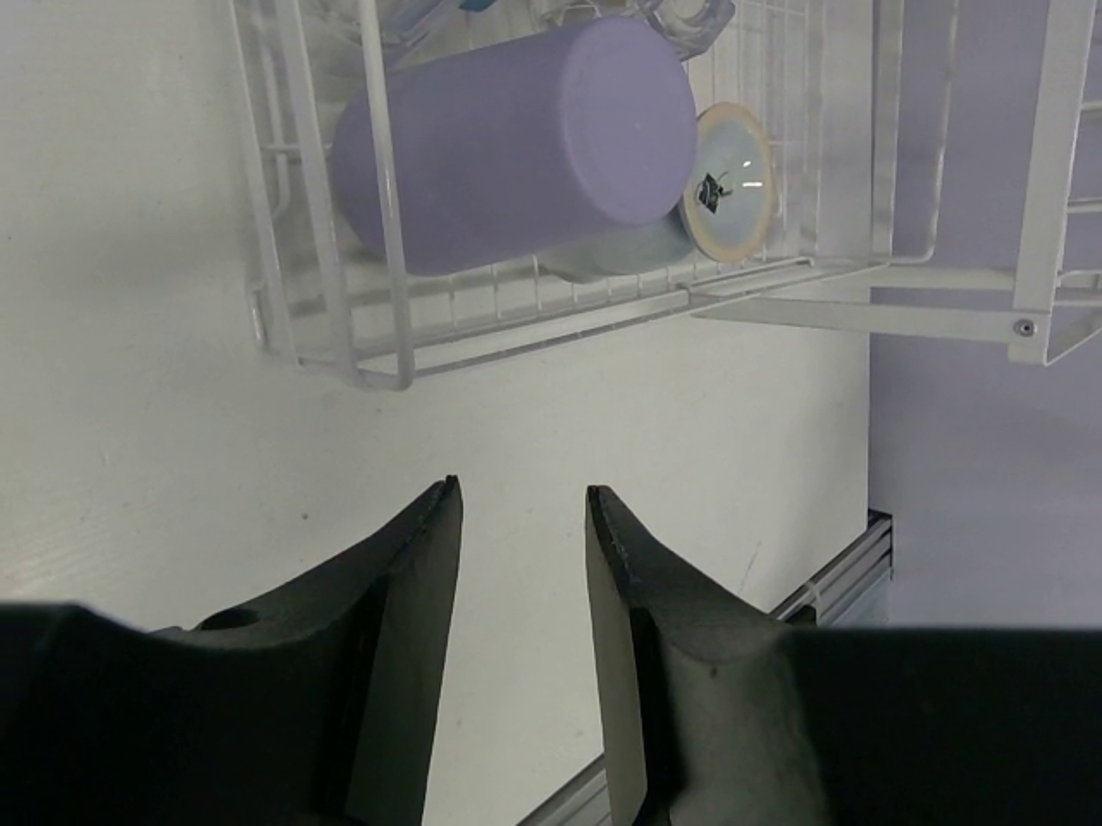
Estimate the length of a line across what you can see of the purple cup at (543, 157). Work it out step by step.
True size ≈ 6.2 cm
Edge pixels: (515, 41), (565, 242)
Size in pixels = √((565 − 515)² + (242 − 41)²) = 207 px
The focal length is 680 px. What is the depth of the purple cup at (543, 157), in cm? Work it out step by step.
Distance from the camera = focal length × true size ÷ size in pixels = 680 × 6.2 ÷ 207 = 20.4 cm
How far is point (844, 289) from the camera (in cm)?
65.4
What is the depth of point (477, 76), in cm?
20.9
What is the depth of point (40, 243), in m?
0.253
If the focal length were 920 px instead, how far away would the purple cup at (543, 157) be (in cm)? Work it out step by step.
Distance from the camera = focal length × true size ÷ size in pixels = 920 × 6.2 ÷ 207 = 27.6 cm
